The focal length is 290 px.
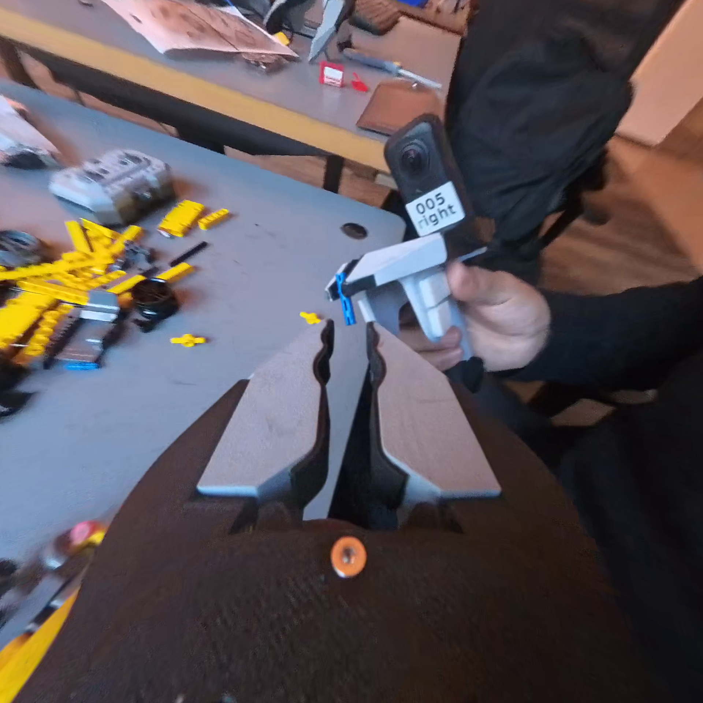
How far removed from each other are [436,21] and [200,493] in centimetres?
269.6

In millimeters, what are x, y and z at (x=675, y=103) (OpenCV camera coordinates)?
(3984, -3043, 3624)

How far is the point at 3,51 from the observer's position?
129.6 centimetres

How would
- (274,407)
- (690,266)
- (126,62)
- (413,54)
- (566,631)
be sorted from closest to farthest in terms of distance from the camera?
(566,631) → (274,407) → (126,62) → (413,54) → (690,266)

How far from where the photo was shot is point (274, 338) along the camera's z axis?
0.863ft

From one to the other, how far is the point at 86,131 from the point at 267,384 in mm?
531

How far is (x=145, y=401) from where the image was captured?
0.685 ft

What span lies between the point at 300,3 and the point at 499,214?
0.560 metres

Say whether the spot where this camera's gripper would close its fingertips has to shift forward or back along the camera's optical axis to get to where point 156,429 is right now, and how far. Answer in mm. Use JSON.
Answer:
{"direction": "forward", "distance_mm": 47}

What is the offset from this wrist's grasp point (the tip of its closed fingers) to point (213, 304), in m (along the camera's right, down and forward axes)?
(-0.126, -0.028, 0.118)

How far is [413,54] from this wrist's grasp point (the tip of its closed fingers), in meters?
0.931

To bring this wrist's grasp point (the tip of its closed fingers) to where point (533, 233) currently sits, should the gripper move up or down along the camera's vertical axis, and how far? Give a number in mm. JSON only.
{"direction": "up", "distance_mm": 302}

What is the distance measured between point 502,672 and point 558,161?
87.5 cm

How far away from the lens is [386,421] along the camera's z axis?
8.0cm

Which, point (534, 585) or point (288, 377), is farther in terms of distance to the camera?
point (288, 377)

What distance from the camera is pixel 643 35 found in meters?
0.747

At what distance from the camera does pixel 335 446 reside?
21.9 cm

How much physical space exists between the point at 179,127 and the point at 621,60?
1.115 meters

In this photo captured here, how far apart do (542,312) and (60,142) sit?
56.9 centimetres

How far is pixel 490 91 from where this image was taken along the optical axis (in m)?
0.694

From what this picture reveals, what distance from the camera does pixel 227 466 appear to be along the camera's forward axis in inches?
2.70

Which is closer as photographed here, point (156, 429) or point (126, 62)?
point (156, 429)

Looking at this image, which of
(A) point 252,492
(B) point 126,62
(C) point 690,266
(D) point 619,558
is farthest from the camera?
(C) point 690,266

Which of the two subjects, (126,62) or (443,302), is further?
(126,62)

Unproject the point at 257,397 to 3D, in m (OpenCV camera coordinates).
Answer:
(-0.028, 0.014, 0.088)

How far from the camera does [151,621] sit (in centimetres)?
4.3

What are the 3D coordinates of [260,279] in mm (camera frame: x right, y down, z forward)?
(-93, -73, 301)
